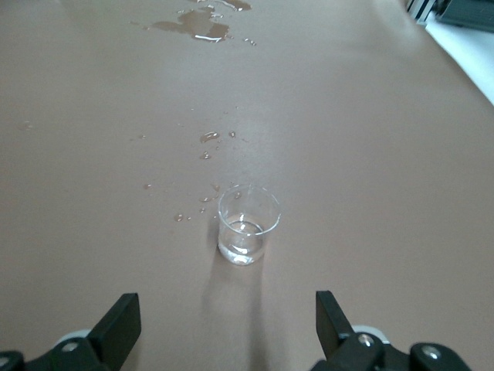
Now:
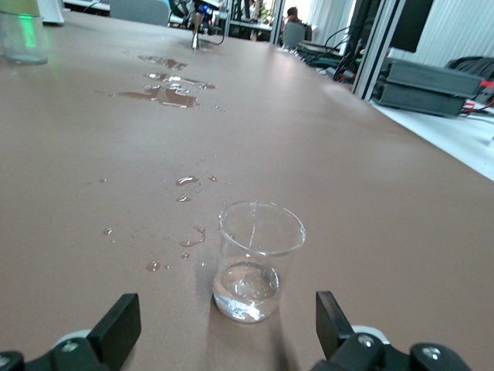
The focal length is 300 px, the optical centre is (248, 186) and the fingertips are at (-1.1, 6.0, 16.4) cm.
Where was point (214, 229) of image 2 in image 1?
[227, 187]
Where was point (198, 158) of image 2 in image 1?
[222, 110]
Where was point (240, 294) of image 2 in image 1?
[235, 247]
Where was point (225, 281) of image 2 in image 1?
[225, 238]
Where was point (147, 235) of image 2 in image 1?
[175, 190]
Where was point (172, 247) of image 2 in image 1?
[193, 202]
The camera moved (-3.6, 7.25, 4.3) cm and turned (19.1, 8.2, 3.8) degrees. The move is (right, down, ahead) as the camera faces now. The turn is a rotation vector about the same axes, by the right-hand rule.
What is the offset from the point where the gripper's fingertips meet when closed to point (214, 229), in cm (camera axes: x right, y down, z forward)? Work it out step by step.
Same point in image 1: (227, 187)
Lens distortion: small
With the camera's turn undone = (227, 187) rotated by (-19.1, -8.2, -3.8) degrees = (184, 295)
Shift in y = 295 - 229 = 66 px
Pixels from centre = 295 - 186 = 109 px
Depth = (focal length * move down - pixels from centre * move ahead) / shift = (300 * 7.25 - 109 * 4.3) / 66 = (2175 - 468.7) / 66 = 1706.3 / 66 = 25.9 cm
Right of the camera = (x - centre x) * depth / focal length = (214 - 248) * 25.9 / 300 = -2.9 cm
Down from the camera = (y - centre y) * depth / focal length = (229 - 186) * 25.9 / 300 = 3.7 cm
From the fingertips = (right, down, depth) - fingertips = (-2.9, 3.7, 25.9) - (-1.1, 6.0, 16.4) = (-1.8, -2.3, 9.5) cm
Between the fingers? no
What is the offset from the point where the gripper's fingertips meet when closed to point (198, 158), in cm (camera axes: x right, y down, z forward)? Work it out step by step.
Same point in image 1: (222, 110)
Lens distortion: small
With the camera's turn undone = (222, 110) rotated by (-19.1, -8.2, -3.8) degrees = (177, 214)
Shift in y = 214 - 158 = 56 px
Pixels from centre = 214 - 186 = 28 px
Depth = (focal length * move down - pixels from centre * move ahead) / shift = (300 * 7.25 - 28 * 4.3) / 56 = (2175 - 120.4) / 56 = 2054.6 / 56 = 36.7 cm
Right of the camera = (x - centre x) * depth / focal length = (198 - 248) * 36.7 / 300 = -6.1 cm
Down from the camera = (y - centre y) * depth / focal length = (158 - 186) * 36.7 / 300 = -3.4 cm
From the fingertips = (right, down, depth) - fingertips = (-6.1, -3.4, 36.7) - (-1.1, 6.0, 16.4) = (-5.0, -9.4, 20.3) cm
Between the fingers? no
